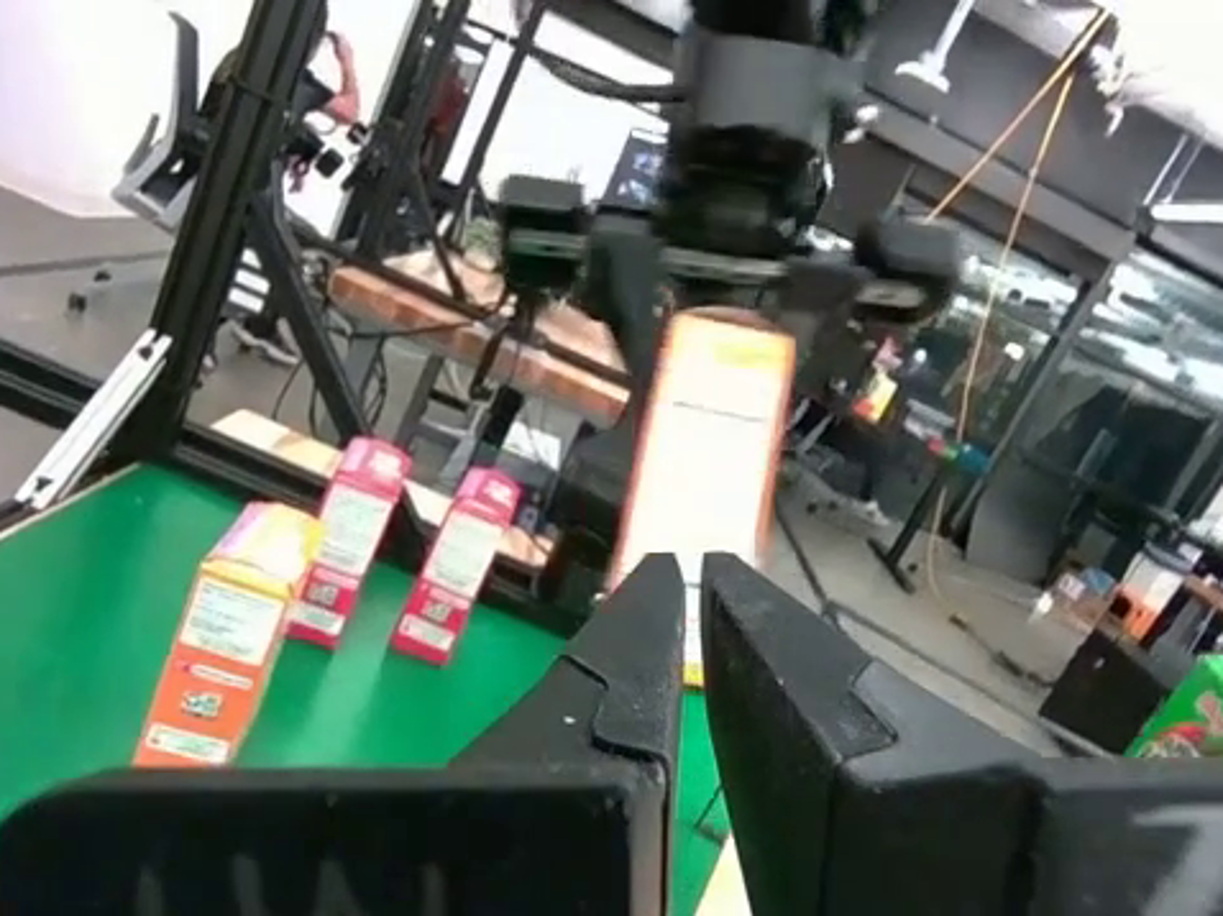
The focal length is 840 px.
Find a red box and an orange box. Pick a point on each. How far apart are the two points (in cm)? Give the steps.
Red box: at (482, 513), depth ≈ 54.6 cm
Orange box: at (249, 584), depth ≈ 36.5 cm
Difference across the image ≈ 7.5 cm
Depth difference = 54.6 - 36.5 = 18.1 cm
Total distance = √(difference across the image² + depth difference²) = √(7.5² + 18.1²) = 19.6 cm
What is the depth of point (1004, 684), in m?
3.56
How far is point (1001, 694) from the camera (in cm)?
345.4
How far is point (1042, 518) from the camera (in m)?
4.59
